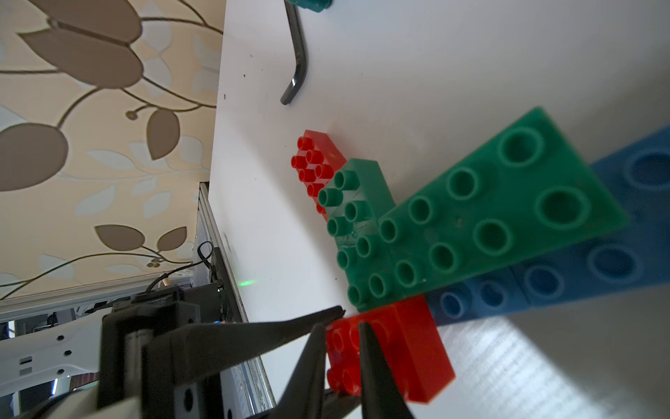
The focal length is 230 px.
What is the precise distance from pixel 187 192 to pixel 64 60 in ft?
0.964

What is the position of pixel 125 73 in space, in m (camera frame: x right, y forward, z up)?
(-0.382, 0.420, 0.222)

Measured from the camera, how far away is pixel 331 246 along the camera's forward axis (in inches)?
7.05

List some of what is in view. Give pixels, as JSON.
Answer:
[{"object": "half-built pinwheel", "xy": [490, 213]}, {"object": "blue studded brick", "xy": [580, 276]}]

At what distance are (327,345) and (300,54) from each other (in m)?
0.197

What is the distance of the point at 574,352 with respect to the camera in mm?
82

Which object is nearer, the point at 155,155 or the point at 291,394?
the point at 291,394

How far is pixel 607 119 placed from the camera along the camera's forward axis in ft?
0.241

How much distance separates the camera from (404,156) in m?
0.128

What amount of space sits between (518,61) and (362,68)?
0.085 meters

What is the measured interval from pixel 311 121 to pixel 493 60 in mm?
129

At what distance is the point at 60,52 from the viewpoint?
37.1 cm

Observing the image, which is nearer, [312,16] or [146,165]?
[312,16]

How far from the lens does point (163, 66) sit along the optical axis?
0.441m

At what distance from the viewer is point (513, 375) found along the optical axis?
9.5 centimetres

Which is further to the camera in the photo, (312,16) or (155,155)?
(155,155)

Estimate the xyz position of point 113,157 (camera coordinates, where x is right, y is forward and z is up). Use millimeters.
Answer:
(-461, 480, 92)

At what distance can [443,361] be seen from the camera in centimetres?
9.2
